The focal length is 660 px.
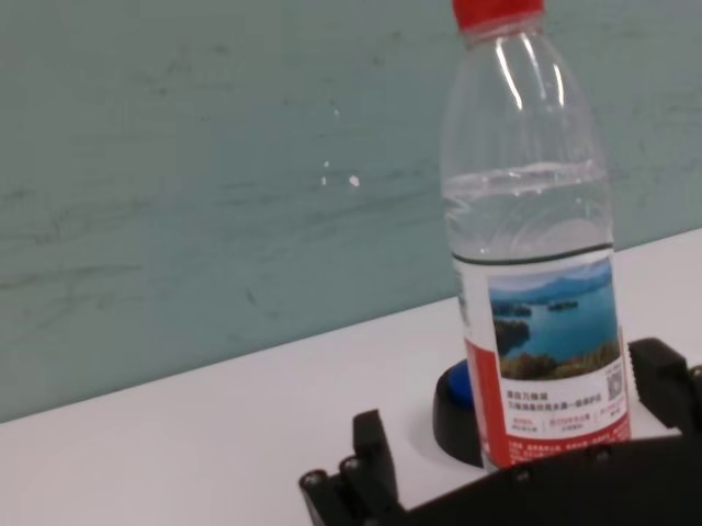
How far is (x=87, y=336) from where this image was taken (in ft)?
1.656

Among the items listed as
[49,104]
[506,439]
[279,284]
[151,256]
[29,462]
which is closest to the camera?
[506,439]

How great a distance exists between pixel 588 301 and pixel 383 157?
1.126ft

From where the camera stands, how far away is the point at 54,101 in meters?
0.463

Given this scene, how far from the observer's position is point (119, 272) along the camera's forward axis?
1.647 ft

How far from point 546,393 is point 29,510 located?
29.5cm

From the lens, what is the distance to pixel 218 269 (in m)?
0.528

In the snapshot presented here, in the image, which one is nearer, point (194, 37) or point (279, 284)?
point (194, 37)

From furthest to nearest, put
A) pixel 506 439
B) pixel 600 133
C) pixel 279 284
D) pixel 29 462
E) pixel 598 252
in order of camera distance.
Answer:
1. pixel 600 133
2. pixel 279 284
3. pixel 29 462
4. pixel 506 439
5. pixel 598 252

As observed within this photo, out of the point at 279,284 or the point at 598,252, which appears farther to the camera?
the point at 279,284

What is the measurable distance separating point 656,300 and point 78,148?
448 millimetres

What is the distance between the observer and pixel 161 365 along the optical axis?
0.529 m

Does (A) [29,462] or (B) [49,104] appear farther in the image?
(B) [49,104]

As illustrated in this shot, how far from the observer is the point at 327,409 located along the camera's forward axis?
430 mm

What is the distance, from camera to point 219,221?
52.0cm

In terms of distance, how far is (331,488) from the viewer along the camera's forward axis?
15.4cm

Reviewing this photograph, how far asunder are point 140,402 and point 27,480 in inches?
3.89

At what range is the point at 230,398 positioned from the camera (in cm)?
47.0

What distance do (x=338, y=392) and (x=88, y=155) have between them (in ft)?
0.812

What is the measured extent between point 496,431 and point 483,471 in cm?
7.8

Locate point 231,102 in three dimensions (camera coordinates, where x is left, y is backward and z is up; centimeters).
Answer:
(9.7, -50.4, 13.2)

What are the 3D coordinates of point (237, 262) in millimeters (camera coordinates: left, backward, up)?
(98, -531, 10)

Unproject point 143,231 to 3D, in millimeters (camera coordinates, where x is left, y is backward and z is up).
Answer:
(164, -502, 33)
